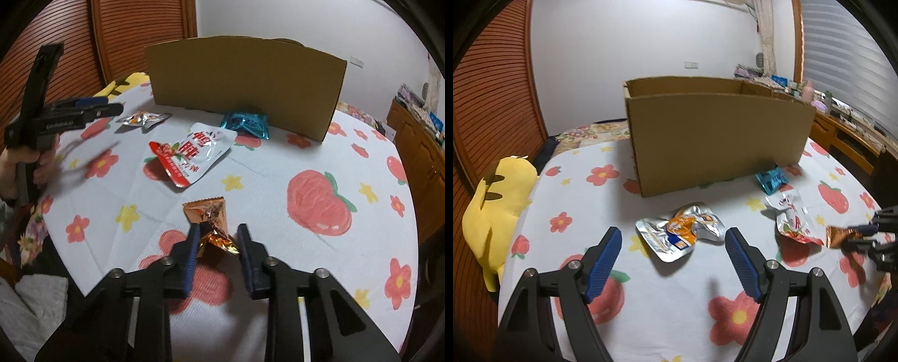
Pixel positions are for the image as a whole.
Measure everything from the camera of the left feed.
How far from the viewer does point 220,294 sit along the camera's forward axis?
97 mm

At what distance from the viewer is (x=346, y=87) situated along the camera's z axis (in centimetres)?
129.5

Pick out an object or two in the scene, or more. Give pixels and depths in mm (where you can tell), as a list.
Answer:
- copper foil snack packet (208,212): 130 mm
- teal packet (246,123): 204 mm
- wooden cabinet (417,139)
- flowered tablecloth (278,172): 168 mm

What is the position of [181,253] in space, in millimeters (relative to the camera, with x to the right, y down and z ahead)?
(-20, 37, 86)

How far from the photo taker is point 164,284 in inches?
2.52

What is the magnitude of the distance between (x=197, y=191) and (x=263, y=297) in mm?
109

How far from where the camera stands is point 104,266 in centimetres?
10.5

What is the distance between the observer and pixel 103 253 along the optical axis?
113 millimetres

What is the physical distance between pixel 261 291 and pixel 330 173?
162 millimetres

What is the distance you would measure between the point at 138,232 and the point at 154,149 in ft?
0.271

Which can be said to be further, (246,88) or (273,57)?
(246,88)

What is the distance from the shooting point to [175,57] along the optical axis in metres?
0.199

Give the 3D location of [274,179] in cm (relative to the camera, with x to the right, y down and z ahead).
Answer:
(5.6, -0.4, 16.2)

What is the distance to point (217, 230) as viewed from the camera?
114 mm

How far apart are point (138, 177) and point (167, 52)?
19.6 cm

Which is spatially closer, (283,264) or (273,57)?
(283,264)

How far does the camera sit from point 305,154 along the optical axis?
0.614ft

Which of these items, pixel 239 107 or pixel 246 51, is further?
pixel 239 107
